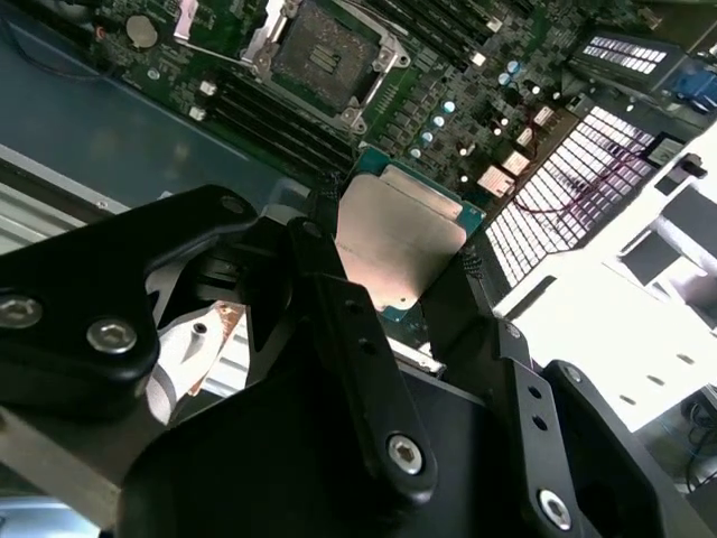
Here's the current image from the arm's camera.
How far is the cpu at pixel (397, 237) from where the picture was taken?

5.7 inches

How far is the spot at (354, 333) from where the picture was taken?

3.1 inches

How far is the spot at (188, 435) from where the picture was taken?

2.3 inches

How far is the spot at (484, 82) from where the picture was taken?

12.4 inches

How far is the spot at (565, 154) from where the picture was taken?

11.4 inches

How far is the spot at (699, 53) from where the picture was taken?

8.1 inches

What's the 3D distance the spot at (699, 53) to the cpu at pixel (397, 237)?

7.2 inches

How far away from the viewer does the spot at (553, 327) sit?

18.3 inches

